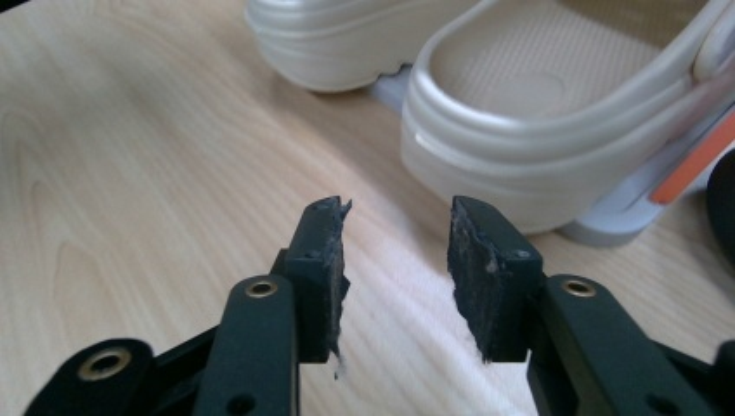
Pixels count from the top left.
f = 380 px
the surface at column 600, row 19 z-depth ... 17.8 centimetres
the surface at column 193, row 156 or the surface at column 439, row 307 farther away ... the surface at column 193, row 156
nearer of the surface at column 541, row 87 and the surface at column 155, row 136 ... the surface at column 541, row 87
far object the surface at column 302, row 245 vs the surface at column 591, row 214 ... the surface at column 591, row 214
3D distance between the surface at column 155, row 136 and the surface at column 600, row 19 ... 25.5 centimetres
